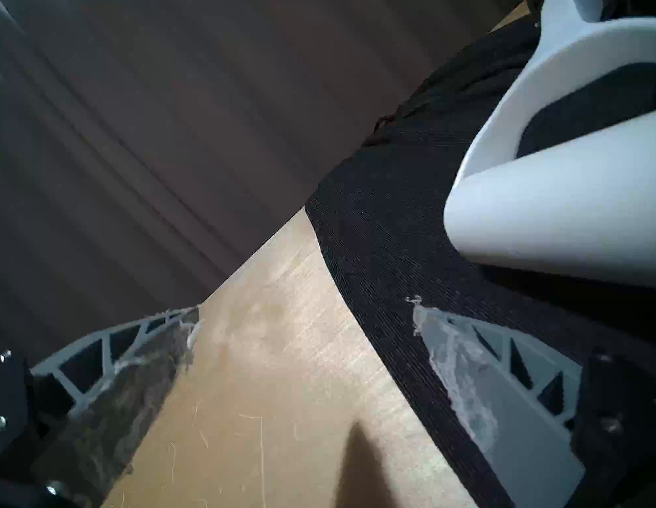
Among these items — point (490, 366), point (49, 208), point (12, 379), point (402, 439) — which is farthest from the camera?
point (49, 208)

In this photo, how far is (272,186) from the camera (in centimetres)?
114.3

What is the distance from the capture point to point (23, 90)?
2.713 feet

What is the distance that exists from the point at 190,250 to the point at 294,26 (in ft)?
2.863

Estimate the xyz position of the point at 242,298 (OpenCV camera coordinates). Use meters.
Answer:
(-0.107, 0.058, 0.405)

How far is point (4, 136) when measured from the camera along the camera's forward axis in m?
0.853

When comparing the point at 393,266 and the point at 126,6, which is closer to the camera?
the point at 393,266

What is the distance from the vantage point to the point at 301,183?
1.168 m

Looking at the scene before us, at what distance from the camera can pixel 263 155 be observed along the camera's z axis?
1107mm

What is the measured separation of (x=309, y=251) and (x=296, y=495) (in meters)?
0.243

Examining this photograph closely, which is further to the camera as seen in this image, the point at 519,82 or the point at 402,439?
the point at 402,439

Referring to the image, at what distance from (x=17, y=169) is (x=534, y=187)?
143.1 centimetres

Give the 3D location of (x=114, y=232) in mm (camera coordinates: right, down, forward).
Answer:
(-752, -68, 1043)

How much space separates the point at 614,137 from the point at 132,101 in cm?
124.2

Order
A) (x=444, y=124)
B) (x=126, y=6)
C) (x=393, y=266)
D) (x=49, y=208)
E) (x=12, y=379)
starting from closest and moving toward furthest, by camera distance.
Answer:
(x=12, y=379) → (x=393, y=266) → (x=444, y=124) → (x=126, y=6) → (x=49, y=208)

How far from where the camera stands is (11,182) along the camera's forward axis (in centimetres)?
90.6

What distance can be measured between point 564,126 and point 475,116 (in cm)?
10.5

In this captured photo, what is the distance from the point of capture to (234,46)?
3.209 ft

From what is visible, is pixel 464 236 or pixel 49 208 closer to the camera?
pixel 464 236

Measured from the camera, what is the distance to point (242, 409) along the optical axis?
22.5 cm

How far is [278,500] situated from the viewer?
5.75 inches

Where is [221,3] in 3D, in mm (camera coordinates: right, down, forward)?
(-357, -843, 920)

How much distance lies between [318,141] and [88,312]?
1085mm
